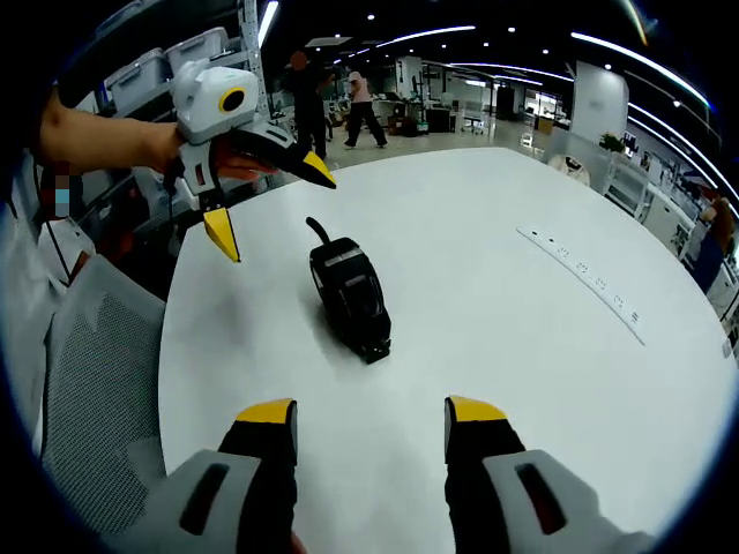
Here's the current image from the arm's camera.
The range offset of the spot at pixel <534, 373> beyond the spot at pixel <228, 109> is 44 mm.
Of the spot at pixel <398, 88> and the spot at pixel <559, 394>, the one nearer the lens is the spot at pixel <559, 394>.
The spot at pixel <515, 195> sits 456 mm from the camera.
